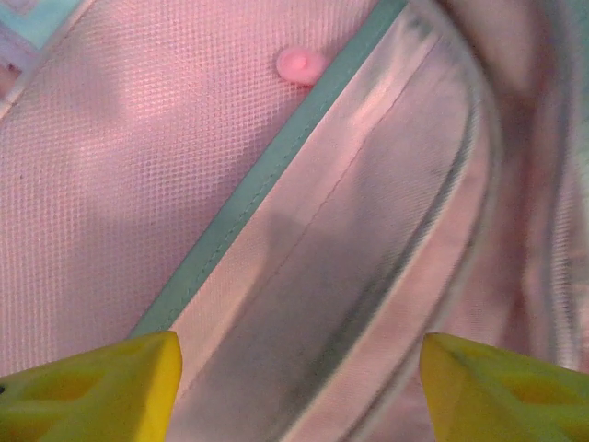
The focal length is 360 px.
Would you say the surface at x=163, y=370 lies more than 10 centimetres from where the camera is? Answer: no
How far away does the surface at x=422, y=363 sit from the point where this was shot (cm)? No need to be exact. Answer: 9 centimetres
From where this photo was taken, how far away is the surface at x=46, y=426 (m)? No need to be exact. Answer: 0.06 metres
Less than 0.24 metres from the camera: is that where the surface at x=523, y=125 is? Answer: yes
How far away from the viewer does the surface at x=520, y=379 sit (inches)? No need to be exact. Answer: 3 inches
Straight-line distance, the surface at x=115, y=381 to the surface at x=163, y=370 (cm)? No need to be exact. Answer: 2 centimetres
